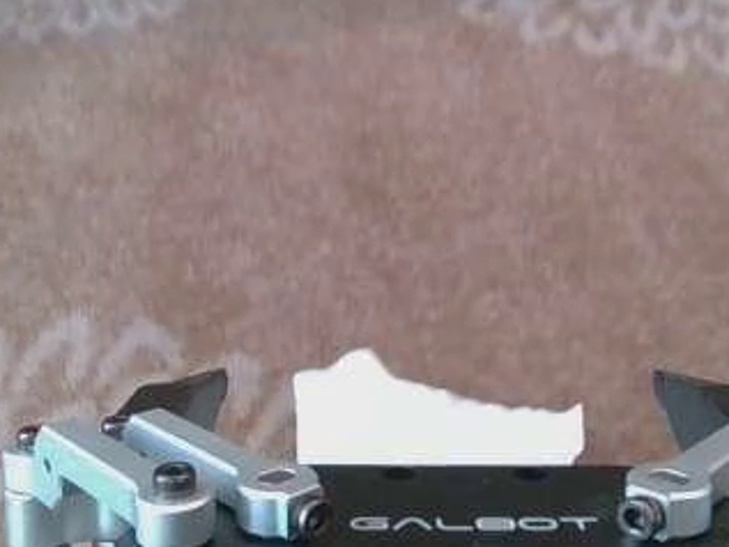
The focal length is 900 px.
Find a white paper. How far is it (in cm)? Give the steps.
Location: (359, 417)
Edges: (297, 406), (582, 411)
Apparent size = sqrt((582 - 297)^2 + (411 - 406)^2) = 285 px
Actual size: about 12.6 cm
Depth = focal length * actual size / apparent size = 900 * 12.6 / 285 = 39.8 cm
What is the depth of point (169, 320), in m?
0.45
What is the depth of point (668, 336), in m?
0.44
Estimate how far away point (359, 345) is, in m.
0.44
